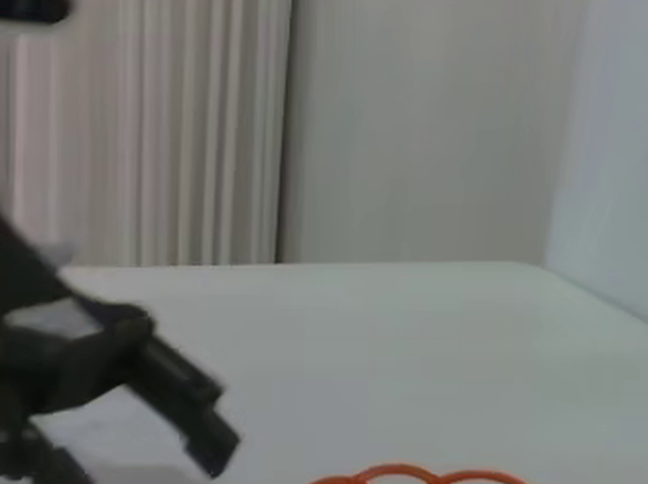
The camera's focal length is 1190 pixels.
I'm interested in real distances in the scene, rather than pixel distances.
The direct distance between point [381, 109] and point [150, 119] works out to 45 cm.
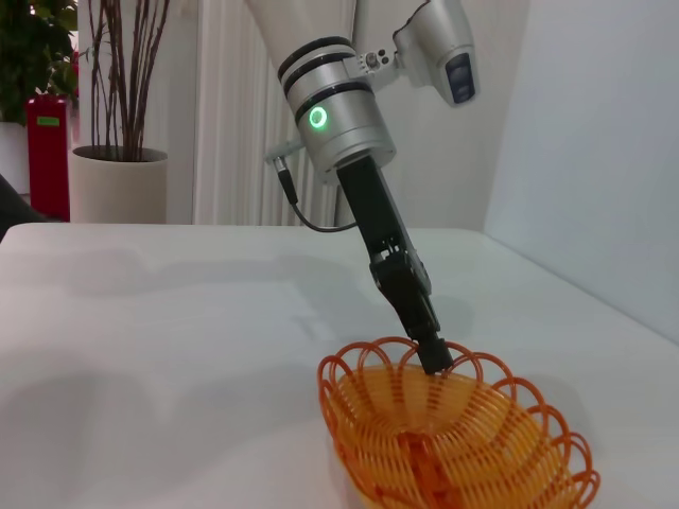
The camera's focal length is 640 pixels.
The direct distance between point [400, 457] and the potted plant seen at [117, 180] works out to 179 cm.
